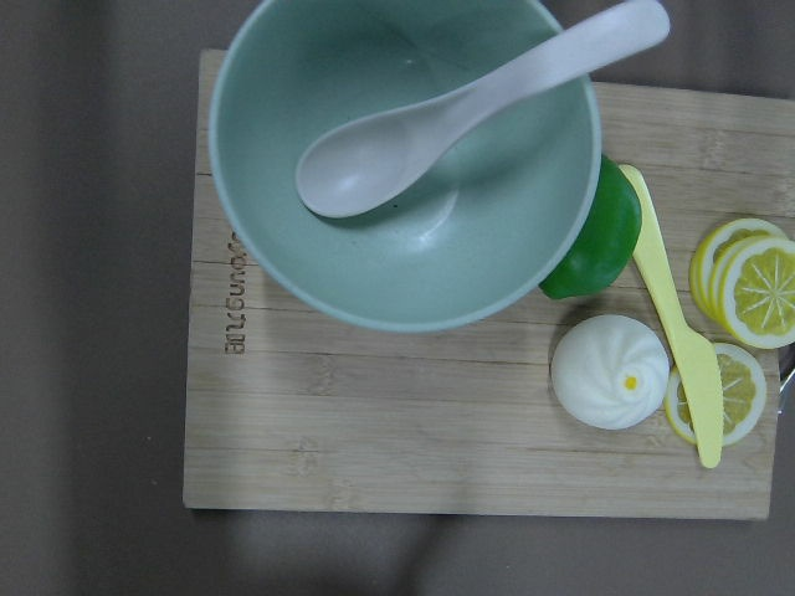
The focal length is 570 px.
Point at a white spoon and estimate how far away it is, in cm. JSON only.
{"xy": [370, 158], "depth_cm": 23.6}
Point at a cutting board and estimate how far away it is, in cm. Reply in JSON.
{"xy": [316, 412], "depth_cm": 30.4}
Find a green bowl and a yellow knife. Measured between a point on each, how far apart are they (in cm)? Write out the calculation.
Green bowl: at (473, 236), depth ≈ 24.3 cm
Yellow knife: at (691, 348), depth ≈ 31.3 cm
Difference across the image ≈ 13.9 cm
Depth difference = 31.3 - 24.3 = 7.0 cm
Distance = √(difference across the image² + depth difference²) = √(13.9² + 7.0²) = 15.6 cm
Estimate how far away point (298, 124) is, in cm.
23.5
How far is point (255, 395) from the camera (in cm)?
30.1
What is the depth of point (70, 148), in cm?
30.3
